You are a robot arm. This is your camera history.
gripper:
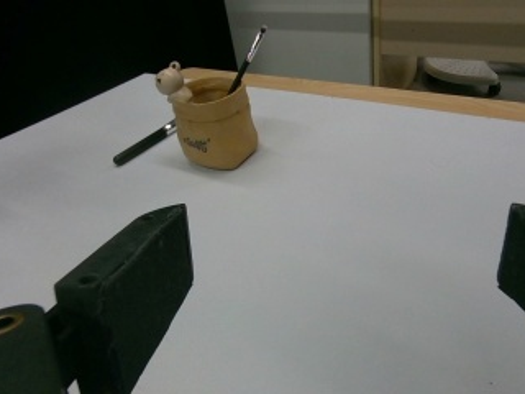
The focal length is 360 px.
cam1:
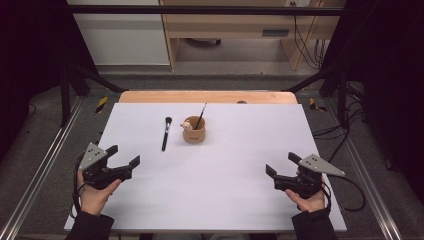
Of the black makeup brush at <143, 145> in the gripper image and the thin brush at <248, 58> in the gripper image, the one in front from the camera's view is the thin brush.
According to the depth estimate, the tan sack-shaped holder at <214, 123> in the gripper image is 0.343 m from the camera.
